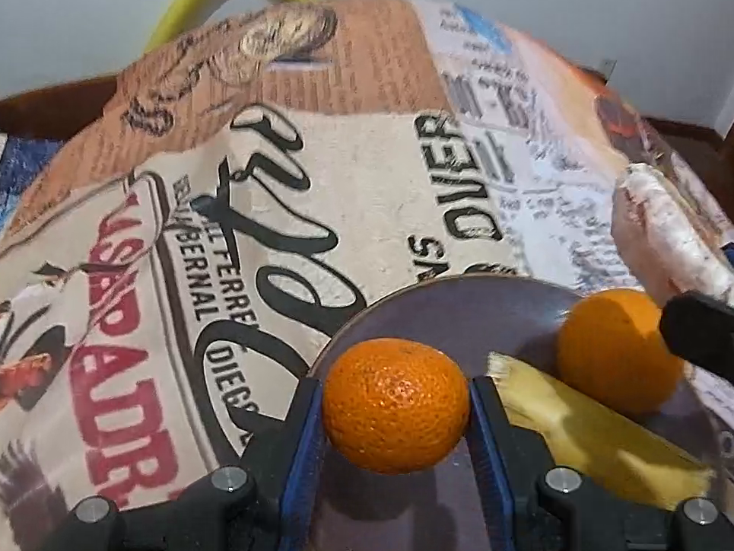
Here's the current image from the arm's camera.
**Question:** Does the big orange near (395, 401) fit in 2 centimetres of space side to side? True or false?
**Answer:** false

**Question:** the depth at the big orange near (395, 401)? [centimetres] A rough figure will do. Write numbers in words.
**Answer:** ten centimetres

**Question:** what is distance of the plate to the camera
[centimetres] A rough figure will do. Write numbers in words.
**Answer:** fifteen centimetres

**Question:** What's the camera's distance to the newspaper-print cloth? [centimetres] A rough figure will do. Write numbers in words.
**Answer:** twenty-nine centimetres

